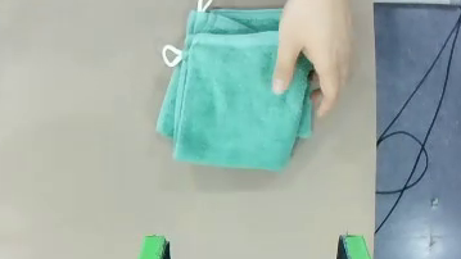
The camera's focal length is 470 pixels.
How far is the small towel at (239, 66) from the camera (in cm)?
64.7
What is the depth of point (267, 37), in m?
0.579
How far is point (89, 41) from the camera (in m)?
0.666
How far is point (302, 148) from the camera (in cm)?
63.2
